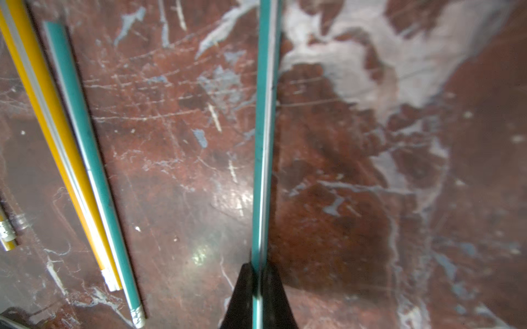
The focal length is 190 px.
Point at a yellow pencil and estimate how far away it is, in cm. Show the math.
Position in the image: (57, 128)
Edges: (50, 148), (74, 139)
Span in the image = √((74 − 50)² + (148 − 139)²) = 26 px
Physical span ≈ 1.4 cm
Depth = focal length × physical span ÷ span in the image = 190 × 1.4 ÷ 26 = 10.2 cm
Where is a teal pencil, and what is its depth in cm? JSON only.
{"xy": [55, 31], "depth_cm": 8.5}
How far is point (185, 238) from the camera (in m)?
0.108
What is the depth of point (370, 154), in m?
0.067
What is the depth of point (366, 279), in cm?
8.2
